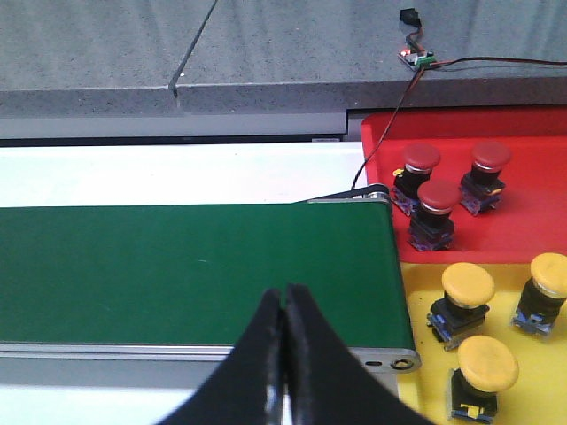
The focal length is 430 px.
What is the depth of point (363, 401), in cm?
6.6
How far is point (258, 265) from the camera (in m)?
0.37
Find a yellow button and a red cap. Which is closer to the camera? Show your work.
Yellow button: at (487, 363), depth ≈ 28.6 cm
Red cap: at (420, 155), depth ≈ 44.1 cm
Comparison: 28.6 < 44.1
Closer to the camera: yellow button
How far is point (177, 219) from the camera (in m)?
0.41
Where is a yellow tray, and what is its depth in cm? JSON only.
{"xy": [536, 400], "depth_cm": 33.6}
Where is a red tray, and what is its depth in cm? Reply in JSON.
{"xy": [526, 227], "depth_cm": 45.9}
